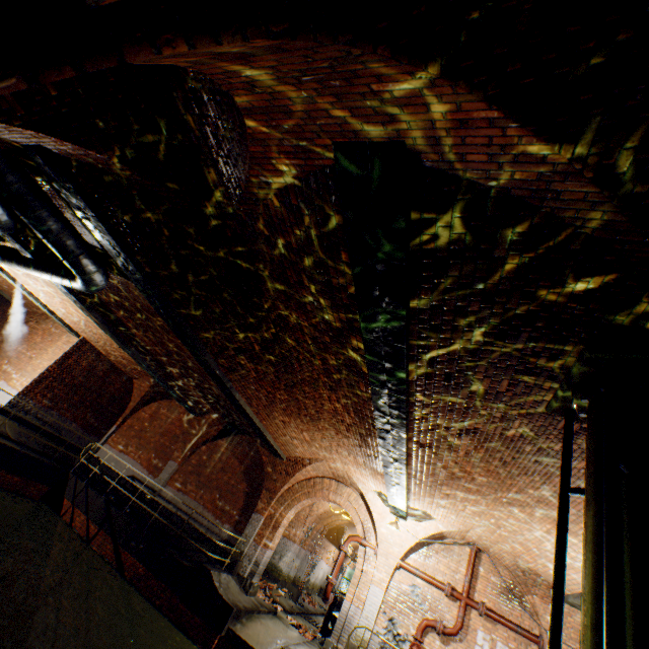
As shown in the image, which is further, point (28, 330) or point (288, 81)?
point (28, 330)

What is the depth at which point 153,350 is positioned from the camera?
11320 millimetres

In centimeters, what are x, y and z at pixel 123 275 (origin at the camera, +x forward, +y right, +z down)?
(766, -475, -116)

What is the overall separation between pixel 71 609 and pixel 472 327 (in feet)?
48.0

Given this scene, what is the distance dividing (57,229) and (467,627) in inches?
591

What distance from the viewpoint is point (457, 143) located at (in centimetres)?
208

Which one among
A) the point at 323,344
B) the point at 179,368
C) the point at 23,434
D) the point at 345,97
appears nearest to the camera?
the point at 345,97

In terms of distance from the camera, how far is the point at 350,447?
9164mm

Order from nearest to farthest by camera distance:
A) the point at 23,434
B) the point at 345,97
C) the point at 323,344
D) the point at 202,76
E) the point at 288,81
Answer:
the point at 288,81 < the point at 345,97 < the point at 202,76 < the point at 323,344 < the point at 23,434

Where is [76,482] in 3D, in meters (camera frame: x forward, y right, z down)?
(12.94, -9.89, 6.29)

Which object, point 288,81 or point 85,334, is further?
point 85,334

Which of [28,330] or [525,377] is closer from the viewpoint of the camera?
[525,377]

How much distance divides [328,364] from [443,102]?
4.73m

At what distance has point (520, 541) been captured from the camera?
843 cm

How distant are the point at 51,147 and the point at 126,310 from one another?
239 inches

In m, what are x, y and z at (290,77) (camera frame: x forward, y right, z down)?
(1.59, -0.17, -1.21)

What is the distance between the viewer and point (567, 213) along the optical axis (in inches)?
94.5

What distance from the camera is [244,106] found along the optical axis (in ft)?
7.03

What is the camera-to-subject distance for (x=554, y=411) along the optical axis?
404 centimetres

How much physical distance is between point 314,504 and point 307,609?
17.6 feet

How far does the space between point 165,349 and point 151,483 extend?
7.87m

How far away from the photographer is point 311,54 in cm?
124

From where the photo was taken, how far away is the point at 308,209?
11.1ft
